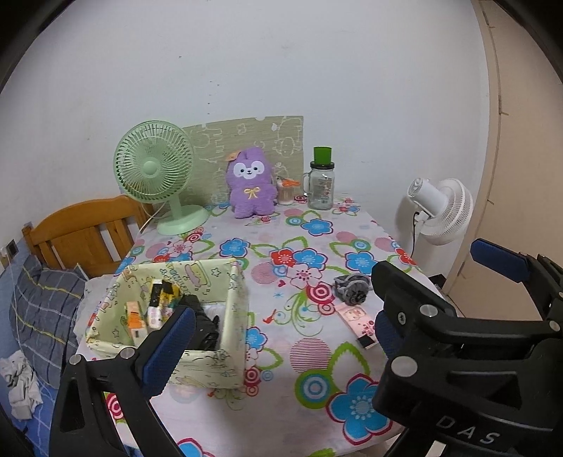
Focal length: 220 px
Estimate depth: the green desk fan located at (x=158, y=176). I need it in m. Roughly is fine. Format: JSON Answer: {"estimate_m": 0.43}
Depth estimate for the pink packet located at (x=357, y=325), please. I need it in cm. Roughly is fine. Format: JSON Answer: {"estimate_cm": 29}
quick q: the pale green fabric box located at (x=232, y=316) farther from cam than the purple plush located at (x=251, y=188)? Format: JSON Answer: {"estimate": false}
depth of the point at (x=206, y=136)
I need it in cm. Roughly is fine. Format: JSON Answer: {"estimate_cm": 60}
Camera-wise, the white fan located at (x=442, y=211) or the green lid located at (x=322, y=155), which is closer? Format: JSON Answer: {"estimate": "green lid"}
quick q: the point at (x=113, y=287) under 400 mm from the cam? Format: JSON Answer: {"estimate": true}
